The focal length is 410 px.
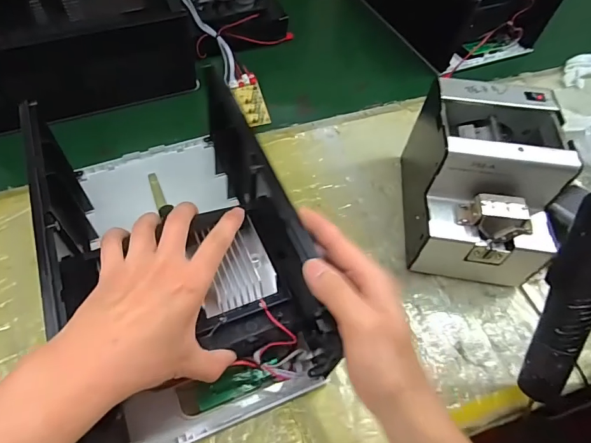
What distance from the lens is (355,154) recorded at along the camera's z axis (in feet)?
1.92

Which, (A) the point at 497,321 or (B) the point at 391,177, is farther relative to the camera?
(B) the point at 391,177

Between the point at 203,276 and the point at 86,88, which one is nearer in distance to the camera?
the point at 203,276

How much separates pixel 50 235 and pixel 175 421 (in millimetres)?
200

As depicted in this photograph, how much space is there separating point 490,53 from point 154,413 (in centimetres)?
77.3

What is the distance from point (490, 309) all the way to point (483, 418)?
115 millimetres

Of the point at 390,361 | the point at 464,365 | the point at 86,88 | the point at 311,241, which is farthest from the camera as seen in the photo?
the point at 86,88

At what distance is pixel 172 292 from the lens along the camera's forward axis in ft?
0.94

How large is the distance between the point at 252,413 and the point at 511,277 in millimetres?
326

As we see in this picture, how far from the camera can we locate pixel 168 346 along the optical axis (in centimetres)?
27.5

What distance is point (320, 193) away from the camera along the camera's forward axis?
53.7 cm

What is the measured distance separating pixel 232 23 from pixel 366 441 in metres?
0.61

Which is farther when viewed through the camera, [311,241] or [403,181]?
[403,181]

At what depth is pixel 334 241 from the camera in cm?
33.1

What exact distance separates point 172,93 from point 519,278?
52.8 centimetres

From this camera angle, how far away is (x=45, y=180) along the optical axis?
13.48 inches

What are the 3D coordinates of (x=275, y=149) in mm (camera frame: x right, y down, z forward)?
(-29, -99, 556)

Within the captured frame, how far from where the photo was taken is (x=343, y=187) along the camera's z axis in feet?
1.80

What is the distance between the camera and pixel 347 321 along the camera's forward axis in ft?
0.98

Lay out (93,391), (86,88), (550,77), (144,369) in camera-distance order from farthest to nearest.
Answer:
1. (550,77)
2. (86,88)
3. (144,369)
4. (93,391)

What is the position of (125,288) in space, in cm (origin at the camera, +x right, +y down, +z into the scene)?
(-11.9, 4.6, 27.7)

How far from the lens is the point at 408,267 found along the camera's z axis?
0.49 m

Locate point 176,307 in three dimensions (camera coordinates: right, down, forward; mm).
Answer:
(-83, 60, 281)
